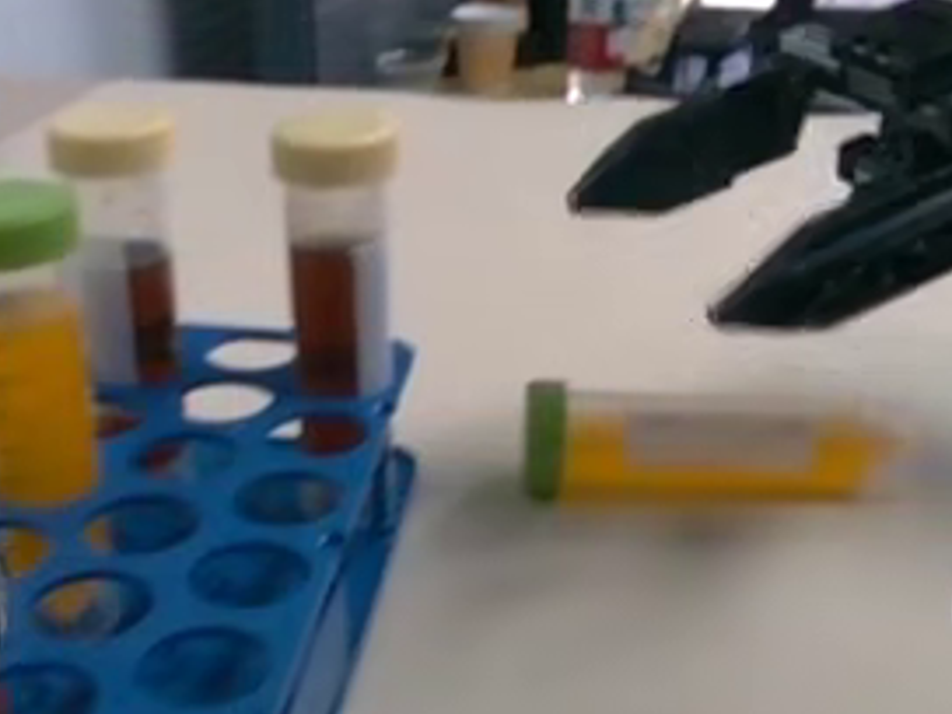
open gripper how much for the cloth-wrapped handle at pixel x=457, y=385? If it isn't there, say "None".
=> None
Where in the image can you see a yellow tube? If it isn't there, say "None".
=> x=705, y=439
